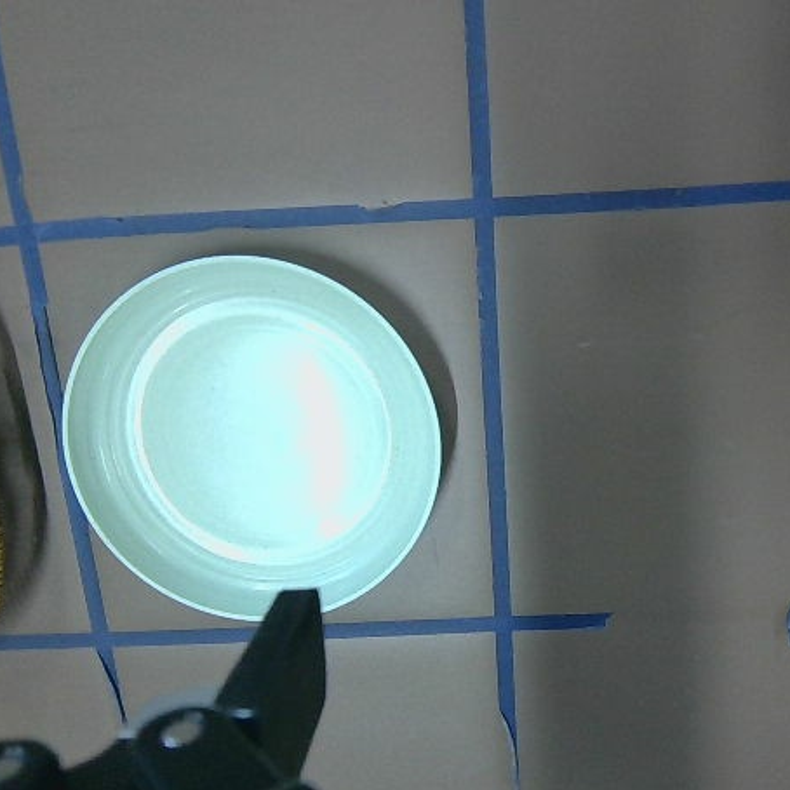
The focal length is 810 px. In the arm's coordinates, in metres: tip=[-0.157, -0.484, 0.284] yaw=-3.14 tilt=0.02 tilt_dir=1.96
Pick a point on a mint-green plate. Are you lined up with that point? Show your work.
Mint-green plate: at (254, 442)
Where the gripper would land: (535, 366)
Error right in the image ≈ -0.153 m
Error up in the image ≈ -0.040 m
Image right, in the arm's axes = (cos(yaw), sin(yaw)) = (cos(-3.14), sin(-3.14)) = (-1.000, -0.002)
Image up, in the arm's axes = (-sin(yaw), cos(yaw)) = (0.002, -1.000)
Move = error right * image right + error up * image up = -0.153 * (-1.000, -0.002) + (-0.040) * (0.002, -1.000) = (0.153, 0.040) m
New position = tip + move = (-0.157, -0.484) + (0.153, 0.040) = (-0.004, -0.444) m
Length of the move = sqrt(0.153^2 + 0.040^2) = 0.158 m
Lined up (within 0.02 m)? 0.158 >= 0.02, so no
